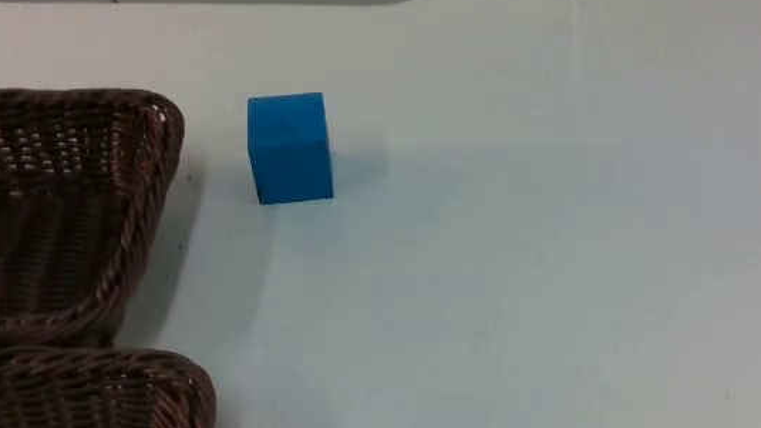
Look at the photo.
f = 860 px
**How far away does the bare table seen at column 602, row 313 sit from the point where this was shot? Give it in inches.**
19.7

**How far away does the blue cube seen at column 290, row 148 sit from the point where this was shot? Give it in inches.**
21.2

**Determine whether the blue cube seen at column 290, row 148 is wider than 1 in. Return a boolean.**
true

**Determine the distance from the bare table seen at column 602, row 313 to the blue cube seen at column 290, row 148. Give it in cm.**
21.5

